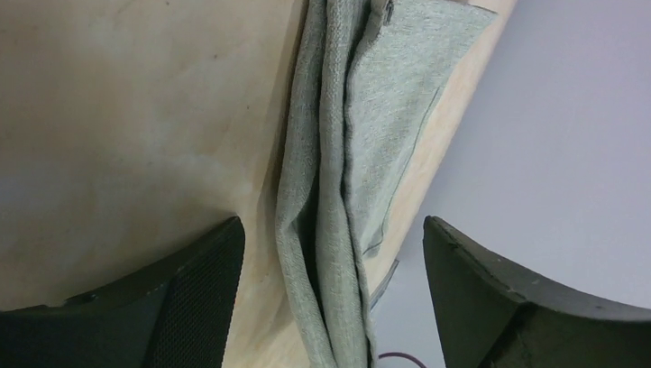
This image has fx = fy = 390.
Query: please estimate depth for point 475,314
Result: About 9.3 cm.
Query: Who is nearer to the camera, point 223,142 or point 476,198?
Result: Point 223,142.
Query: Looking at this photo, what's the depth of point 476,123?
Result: About 69.3 cm.
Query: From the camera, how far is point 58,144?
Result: About 7.6 cm.
